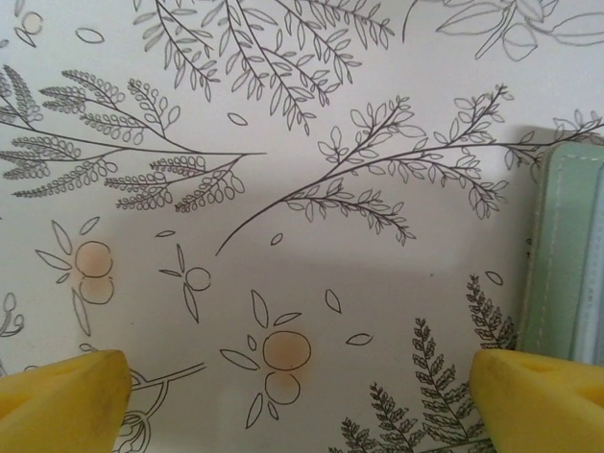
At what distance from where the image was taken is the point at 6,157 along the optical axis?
0.341 feet

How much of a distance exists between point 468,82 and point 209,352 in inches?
3.94

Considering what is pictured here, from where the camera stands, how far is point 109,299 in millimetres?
102

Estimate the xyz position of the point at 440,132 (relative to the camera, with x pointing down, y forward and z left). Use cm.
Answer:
(-2.5, 9.8, -3.7)

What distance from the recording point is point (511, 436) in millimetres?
82

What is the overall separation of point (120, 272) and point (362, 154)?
0.239 feet

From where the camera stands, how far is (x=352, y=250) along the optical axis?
0.099 meters

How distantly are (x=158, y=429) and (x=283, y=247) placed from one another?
0.060 metres

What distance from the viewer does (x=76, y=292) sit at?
10.3cm

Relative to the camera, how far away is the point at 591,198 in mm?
90

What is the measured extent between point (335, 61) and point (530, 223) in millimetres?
67

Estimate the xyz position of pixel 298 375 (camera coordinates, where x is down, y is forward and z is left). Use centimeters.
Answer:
(4.0, 9.9, 0.1)

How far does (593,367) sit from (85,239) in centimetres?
12.5

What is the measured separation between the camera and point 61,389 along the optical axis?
0.064m

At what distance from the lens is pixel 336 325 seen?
0.099 meters

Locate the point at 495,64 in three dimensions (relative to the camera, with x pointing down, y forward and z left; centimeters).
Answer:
(-4.3, 9.8, -5.1)

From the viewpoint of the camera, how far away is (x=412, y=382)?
0.098m

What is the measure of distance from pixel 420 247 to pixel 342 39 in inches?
2.33
